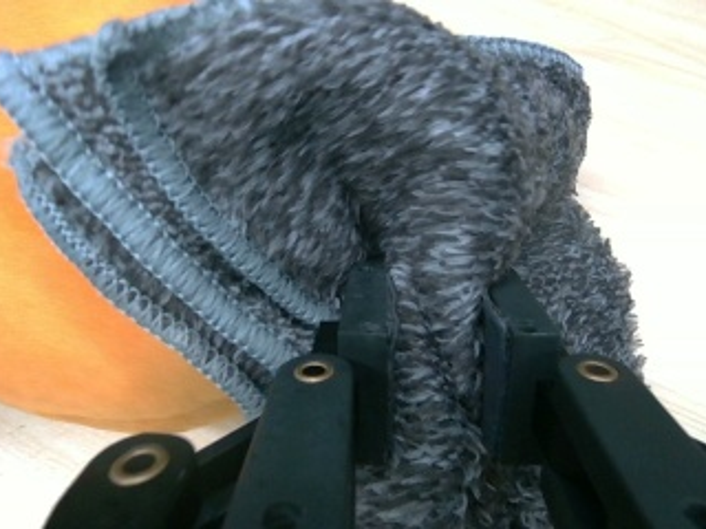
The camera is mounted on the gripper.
camera distance the spot at (517,84) minus the spot at (537,316):
0.024 m
point-to-point distance the plush at (18,287)–the spot at (354,208):
0.077 m
closest between the spot at (155,448) and the plush at (18,287):
The spot at (155,448)
which farther the spot at (702,360) or the spot at (354,208):
The spot at (702,360)
the spot at (23,148) distance from viewpoint:
0.079 m
depth of the spot at (186,303):
0.086 m
